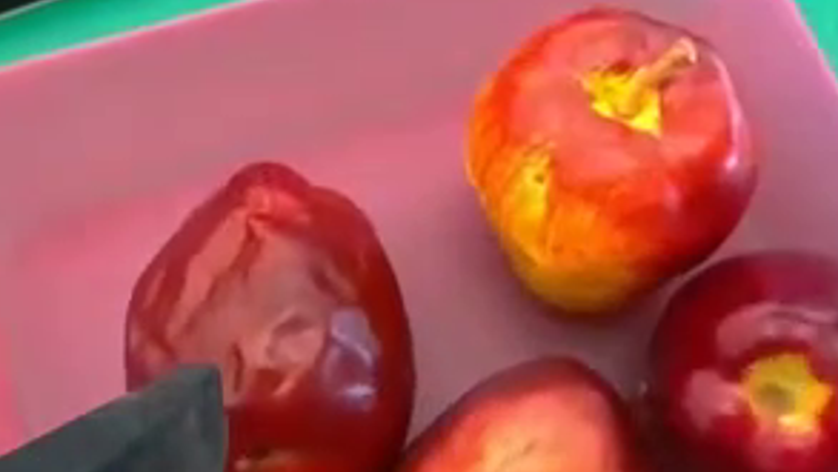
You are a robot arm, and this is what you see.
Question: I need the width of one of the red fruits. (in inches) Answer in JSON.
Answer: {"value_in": 2.8}

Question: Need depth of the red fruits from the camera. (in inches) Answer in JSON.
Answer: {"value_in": 9.0}

